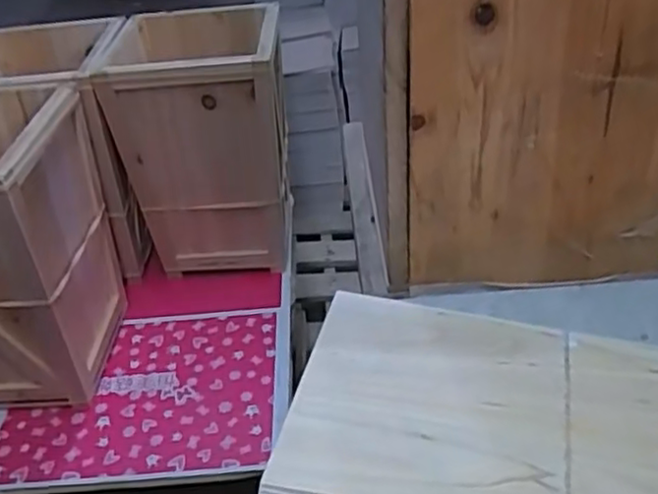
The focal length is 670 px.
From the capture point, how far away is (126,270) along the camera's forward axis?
110.5 centimetres

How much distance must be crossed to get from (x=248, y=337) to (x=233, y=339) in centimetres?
2.3

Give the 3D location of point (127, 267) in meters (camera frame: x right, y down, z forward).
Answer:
(-0.336, 0.033, 1.106)

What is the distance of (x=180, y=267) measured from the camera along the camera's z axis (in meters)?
1.13

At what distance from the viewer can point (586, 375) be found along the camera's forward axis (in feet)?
1.73

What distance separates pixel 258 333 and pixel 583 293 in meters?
0.52

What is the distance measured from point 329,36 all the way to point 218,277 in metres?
0.87

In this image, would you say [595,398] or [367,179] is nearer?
[595,398]

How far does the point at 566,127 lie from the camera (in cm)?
54.1

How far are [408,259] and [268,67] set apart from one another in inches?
15.50

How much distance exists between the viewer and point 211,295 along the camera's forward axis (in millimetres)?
1153

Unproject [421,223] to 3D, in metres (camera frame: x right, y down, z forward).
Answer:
(0.084, -0.021, 0.608)

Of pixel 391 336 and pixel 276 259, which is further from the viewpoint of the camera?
pixel 276 259

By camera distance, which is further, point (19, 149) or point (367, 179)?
point (367, 179)

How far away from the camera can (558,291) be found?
2.085ft

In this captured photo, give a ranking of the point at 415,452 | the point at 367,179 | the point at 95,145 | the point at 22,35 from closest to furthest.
the point at 415,452 → the point at 367,179 → the point at 95,145 → the point at 22,35

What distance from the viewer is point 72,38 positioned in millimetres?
1066

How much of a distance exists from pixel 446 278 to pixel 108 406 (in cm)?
53.5

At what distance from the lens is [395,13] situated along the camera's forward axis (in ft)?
1.61

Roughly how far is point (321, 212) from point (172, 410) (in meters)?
0.99

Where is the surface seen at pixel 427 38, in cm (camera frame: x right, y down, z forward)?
(7.4, -15.7, 50.0)

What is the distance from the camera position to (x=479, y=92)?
1.729 ft

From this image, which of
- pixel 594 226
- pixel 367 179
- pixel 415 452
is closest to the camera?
pixel 415 452
